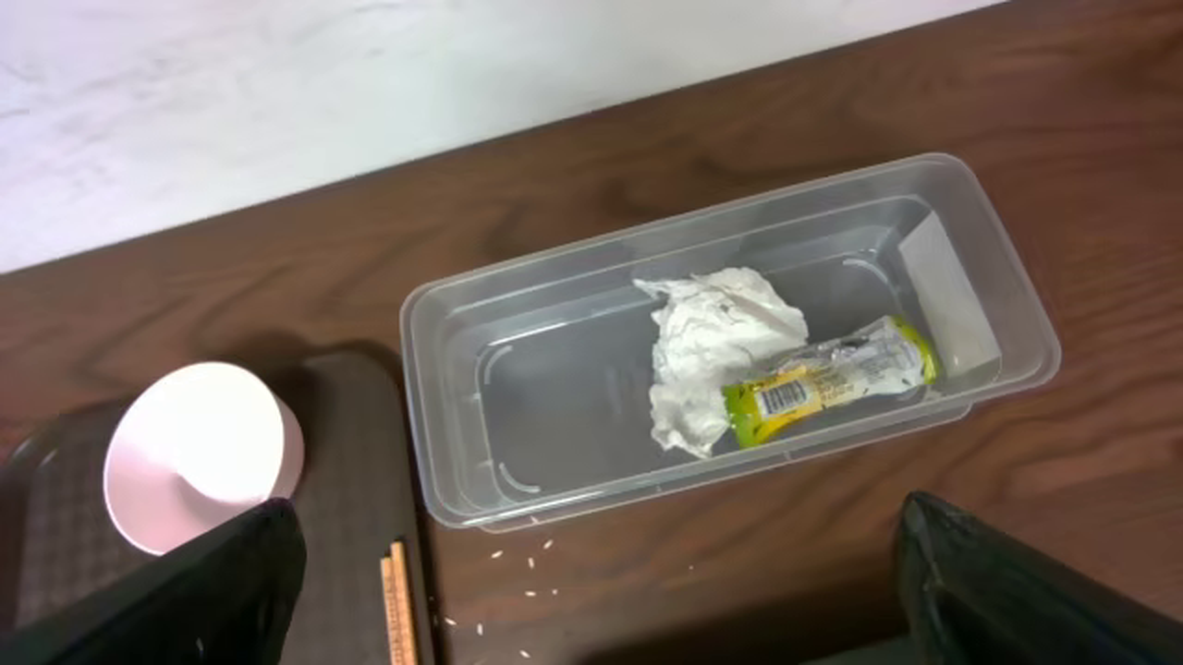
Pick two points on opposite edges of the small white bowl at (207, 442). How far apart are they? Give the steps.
Actual size: about 12.3 cm
Opposite edges: (103, 492), (287, 408)
Size in the image = sqrt((287 - 103)^2 + (492 - 408)^2) = 202 px
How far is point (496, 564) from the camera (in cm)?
38.1
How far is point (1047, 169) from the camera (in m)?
0.421
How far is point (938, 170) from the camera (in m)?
0.321
